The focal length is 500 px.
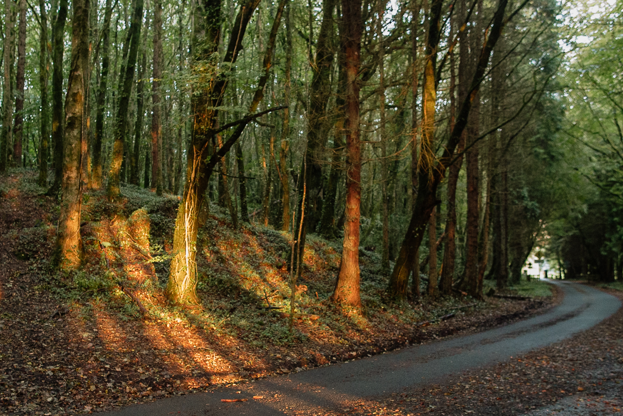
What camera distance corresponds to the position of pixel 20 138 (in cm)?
2806

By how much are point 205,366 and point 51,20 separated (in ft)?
60.6

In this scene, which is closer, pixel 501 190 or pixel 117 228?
pixel 117 228

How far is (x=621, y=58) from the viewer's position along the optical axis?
25.2 metres

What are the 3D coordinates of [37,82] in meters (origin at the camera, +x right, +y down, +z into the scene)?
(-18.38, -8.32, 32.78)

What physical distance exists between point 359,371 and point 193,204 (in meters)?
5.67

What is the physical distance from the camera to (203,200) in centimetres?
1468

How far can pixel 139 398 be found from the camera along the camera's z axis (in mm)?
6727

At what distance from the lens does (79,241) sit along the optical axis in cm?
1232

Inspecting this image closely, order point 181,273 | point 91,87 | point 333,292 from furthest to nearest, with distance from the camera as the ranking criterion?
point 91,87, point 333,292, point 181,273

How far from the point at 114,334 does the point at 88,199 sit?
849 centimetres

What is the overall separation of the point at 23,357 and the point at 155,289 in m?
4.60

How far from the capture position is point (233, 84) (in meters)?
12.5

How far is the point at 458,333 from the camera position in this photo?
44.0 ft

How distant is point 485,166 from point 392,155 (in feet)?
38.3

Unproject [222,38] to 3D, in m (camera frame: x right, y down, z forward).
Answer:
(-2.91, -5.37, 16.49)

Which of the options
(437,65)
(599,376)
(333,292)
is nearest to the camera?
(599,376)

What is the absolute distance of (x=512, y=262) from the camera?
116 feet

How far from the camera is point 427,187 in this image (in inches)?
634

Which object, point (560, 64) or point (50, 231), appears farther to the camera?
point (560, 64)

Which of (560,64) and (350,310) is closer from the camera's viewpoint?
(350,310)

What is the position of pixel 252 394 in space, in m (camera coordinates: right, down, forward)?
(-0.89, 2.78, 7.12)

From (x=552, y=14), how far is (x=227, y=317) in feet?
48.1
